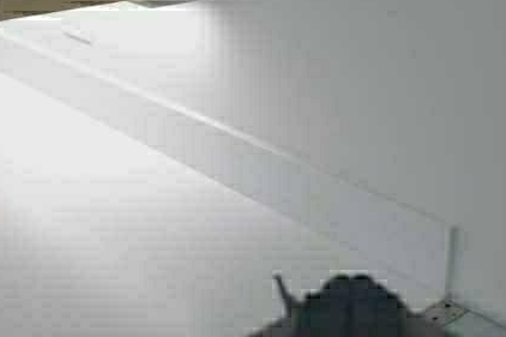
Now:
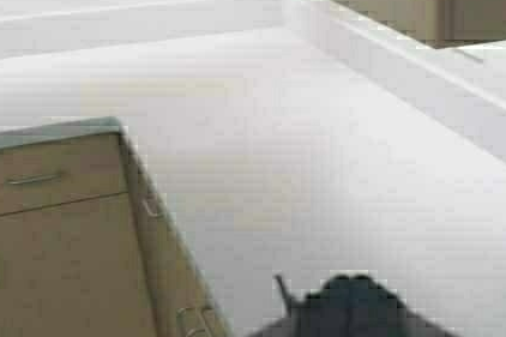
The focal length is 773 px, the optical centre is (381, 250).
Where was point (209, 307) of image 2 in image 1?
out of view
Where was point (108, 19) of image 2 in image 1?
out of view
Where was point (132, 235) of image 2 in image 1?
out of view
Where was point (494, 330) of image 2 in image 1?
[99, 272]
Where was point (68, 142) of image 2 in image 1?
out of view
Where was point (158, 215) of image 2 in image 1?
out of view
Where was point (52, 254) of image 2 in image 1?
out of view
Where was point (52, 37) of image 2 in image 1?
out of view
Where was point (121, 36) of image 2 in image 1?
out of view
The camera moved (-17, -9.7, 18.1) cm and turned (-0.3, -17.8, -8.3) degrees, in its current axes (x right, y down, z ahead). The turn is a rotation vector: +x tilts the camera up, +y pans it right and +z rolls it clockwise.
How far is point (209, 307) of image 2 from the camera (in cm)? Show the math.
In image 1: out of view, so can't triangulate
Estimated depth ≈ 99.2 cm
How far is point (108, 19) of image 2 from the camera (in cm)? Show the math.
In image 1: out of view, so can't triangulate
Estimated depth ≈ 200.3 cm
